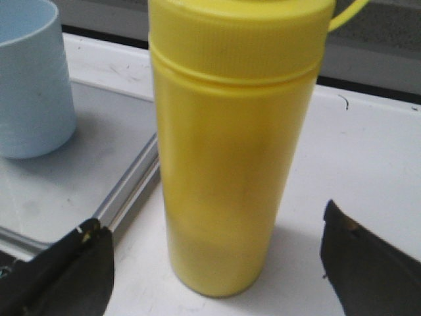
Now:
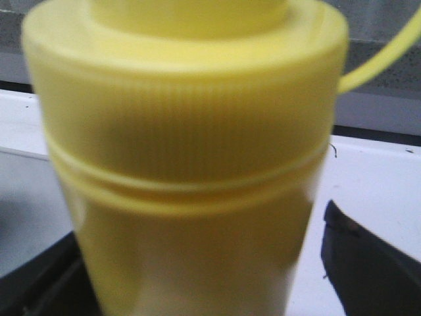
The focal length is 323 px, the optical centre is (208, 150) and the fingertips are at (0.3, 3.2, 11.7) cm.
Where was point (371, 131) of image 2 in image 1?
[386, 90]
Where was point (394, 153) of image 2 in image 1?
[400, 109]
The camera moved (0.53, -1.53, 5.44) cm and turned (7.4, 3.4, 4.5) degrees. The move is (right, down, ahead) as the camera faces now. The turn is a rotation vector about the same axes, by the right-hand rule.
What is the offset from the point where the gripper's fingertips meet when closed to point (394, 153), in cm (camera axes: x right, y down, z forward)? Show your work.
In image 1: (400, 109)
Lens distortion: small
With the camera's turn undone = (400, 109) rotated by (-7.4, -3.4, -4.5) degrees = (371, 138)
Disparity in x = 371 - 394 = -23 px
Pixels from centre = 371 - 208 = 163 px
Depth = (focal length * move right - pixels from centre * move ahead) / disparity = (323 * 0.53 - 163 * 5.44) / (-23) = (171.19 - 886.72) / (-23) = -715.53 / (-23) = 31.1 cm
Right of the camera: about 17.7 cm
Down from the camera: about 0.3 cm
From the fingertips = (right, down, depth) - fingertips = (17.7, 0.3, 31.1) - (0.3, 3.2, 11.7) = (17.4, -2.9, 19.4) cm
If I closed now, would that point be between the fingertips? no
